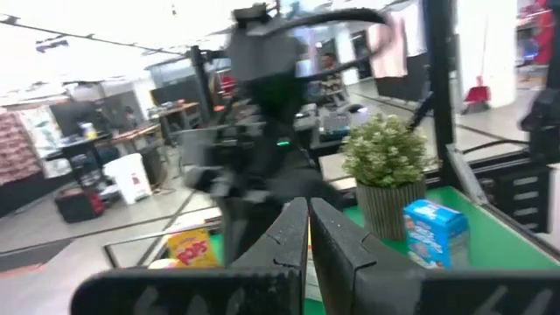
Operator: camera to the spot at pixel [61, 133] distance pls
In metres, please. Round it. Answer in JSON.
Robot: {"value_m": 3.8}
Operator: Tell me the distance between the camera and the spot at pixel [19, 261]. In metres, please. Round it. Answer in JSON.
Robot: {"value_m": 3.0}
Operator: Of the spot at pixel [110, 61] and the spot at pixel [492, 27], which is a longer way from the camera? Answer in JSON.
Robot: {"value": "spot at pixel [110, 61]"}
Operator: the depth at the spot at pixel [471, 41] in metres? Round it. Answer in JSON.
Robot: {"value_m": 3.5}
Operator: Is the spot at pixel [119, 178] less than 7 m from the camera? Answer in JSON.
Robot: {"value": true}
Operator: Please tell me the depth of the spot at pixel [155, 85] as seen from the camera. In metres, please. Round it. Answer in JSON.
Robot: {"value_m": 5.0}
